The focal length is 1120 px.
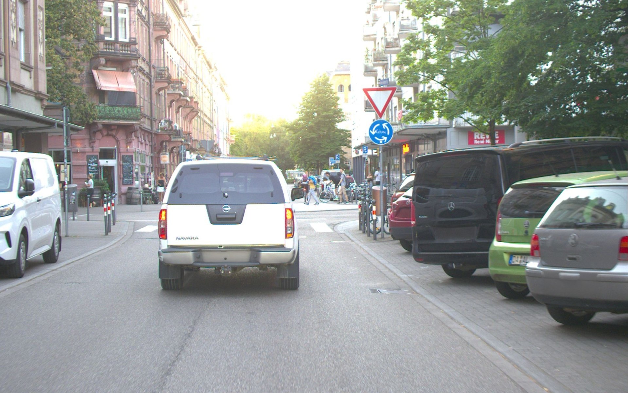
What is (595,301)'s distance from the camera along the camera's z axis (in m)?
9.85

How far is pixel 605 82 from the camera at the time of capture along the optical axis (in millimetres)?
25435

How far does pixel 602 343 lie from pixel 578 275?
67 centimetres

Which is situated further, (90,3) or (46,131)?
(90,3)

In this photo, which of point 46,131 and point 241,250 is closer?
point 241,250

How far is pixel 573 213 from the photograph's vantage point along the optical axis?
1057 cm

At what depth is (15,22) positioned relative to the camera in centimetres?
3276

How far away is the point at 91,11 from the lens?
53925 millimetres

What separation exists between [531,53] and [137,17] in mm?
39689

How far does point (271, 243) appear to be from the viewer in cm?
1394

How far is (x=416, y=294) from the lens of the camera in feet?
49.7

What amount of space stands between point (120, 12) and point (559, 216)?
51.9m

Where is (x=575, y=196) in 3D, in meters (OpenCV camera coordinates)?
(2.51, 0.04, 10.65)

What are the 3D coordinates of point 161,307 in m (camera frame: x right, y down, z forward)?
(-1.78, 1.35, 13.28)

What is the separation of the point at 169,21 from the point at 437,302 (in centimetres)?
6277

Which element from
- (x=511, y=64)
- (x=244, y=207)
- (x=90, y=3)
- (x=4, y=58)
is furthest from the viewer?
(x=90, y=3)

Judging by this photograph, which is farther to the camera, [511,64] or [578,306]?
[511,64]

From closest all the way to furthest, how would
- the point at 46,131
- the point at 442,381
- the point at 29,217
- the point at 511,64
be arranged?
1. the point at 442,381
2. the point at 29,217
3. the point at 511,64
4. the point at 46,131

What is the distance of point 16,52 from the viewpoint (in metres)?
32.8

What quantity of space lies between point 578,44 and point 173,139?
52.6 metres

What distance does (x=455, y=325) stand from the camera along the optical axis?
11.9 metres

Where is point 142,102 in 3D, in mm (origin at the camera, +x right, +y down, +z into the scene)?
(-9155, -4845, 60594)

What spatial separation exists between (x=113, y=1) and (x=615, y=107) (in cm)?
3998
